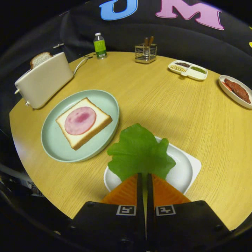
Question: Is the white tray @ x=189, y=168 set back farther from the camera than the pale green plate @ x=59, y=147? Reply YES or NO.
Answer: NO

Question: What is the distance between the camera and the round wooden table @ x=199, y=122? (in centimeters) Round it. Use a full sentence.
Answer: Seen from the camera, the round wooden table @ x=199, y=122 lies at a depth of 22 cm.

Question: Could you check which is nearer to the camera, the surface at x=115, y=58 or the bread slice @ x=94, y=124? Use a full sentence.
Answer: Of the surface at x=115, y=58 and the bread slice @ x=94, y=124, the shallower in depth is the bread slice @ x=94, y=124.

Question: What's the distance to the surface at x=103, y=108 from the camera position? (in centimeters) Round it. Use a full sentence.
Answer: Looking through the camera, the surface at x=103, y=108 is about 27 cm away.

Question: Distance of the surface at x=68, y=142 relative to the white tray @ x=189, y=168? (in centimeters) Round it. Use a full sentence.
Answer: The surface at x=68, y=142 lies at a distance from the white tray @ x=189, y=168 of about 24 cm.

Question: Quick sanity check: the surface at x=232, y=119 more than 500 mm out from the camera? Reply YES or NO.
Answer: NO

